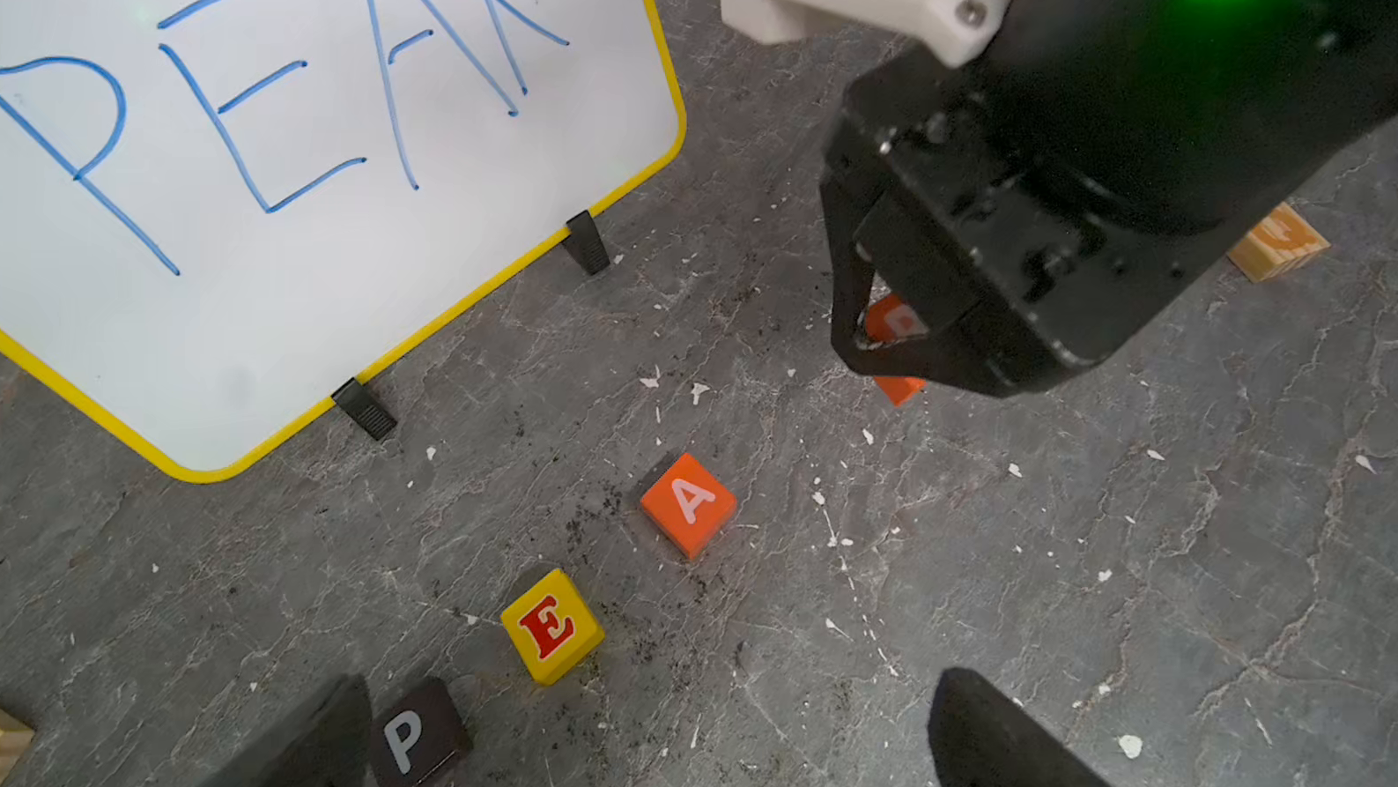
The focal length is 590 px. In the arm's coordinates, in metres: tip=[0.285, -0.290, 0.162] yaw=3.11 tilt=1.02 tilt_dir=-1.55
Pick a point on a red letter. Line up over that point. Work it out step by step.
Red letter: at (542, 626)
Where the gripper would land: (687, 742)
Error right in the picture ≈ -0.054 m
Error up in the picture ≈ 0.037 m
Picture right, in the arm's axes = (cos(yaw), sin(yaw)) = (cos(3.11), sin(3.11)) = (-1.000, 0.032)
Picture up, in the arm's axes = (-sin(yaw), cos(yaw)) = (-0.032, -1.000)
Move = error right · picture right + error up · picture up = -0.054 · (-1.000, 0.032) + 0.037 · (-0.032, -1.000) = (0.053, -0.039) m
New position = tip + move = (0.285, -0.290) + (0.053, -0.039) = (0.338, -0.329) m
Length of the move = √(0.053² + (-0.039)²) = 0.066 m
Lined up before moving (within 0.02 m)? 0.066 ≥ 0.02, so no
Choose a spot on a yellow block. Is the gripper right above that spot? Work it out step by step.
Yellow block: at (1282, 240)
Where the gripper would land: (687, 742)
Error right in the picture ≈ 0.290 m
Error up in the picture ≈ 0.191 m
Picture right, in the arm's axes = (cos(yaw), sin(yaw)) = (cos(3.11), sin(3.11)) = (-1.000, 0.032)
Picture up, in the arm's axes = (-sin(yaw), cos(yaw)) = (-0.032, -1.000)
Move = error right · picture right + error up · picture up = 0.290 · (-1.000, 0.032) + 0.191 · (-0.032, -1.000) = (-0.296, -0.182) m
New position = tip + move = (0.285, -0.290) + (-0.296, -0.182) = (-0.011, -0.472) m
Length of the move = √((-0.296)² + (-0.182)²) = 0.347 m
Lined up (within 0.02 m)? 0.347 ≥ 0.02, so no
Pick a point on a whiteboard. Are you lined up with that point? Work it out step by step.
Whiteboard: at (207, 247)
Where the gripper would land: (687, 742)
Error right in the picture ≈ -0.181 m
Error up in the picture ≈ 0.158 m
Picture right, in the arm's axes = (cos(yaw), sin(yaw)) = (cos(3.11), sin(3.11)) = (-1.000, 0.032)
Picture up, in the arm's axes = (-sin(yaw), cos(yaw)) = (-0.032, -1.000)
Move = error right · picture right + error up · picture up = -0.181 · (-1.000, 0.032) + 0.158 · (-0.032, -1.000) = (0.176, -0.164) m
New position = tip + move = (0.285, -0.290) + (0.176, -0.164) = (0.461, -0.454) m
Length of the move = √(0.176² + (-0.164)²) = 0.241 m
Lined up (within 0.02 m)? 0.241 ≥ 0.02, so no
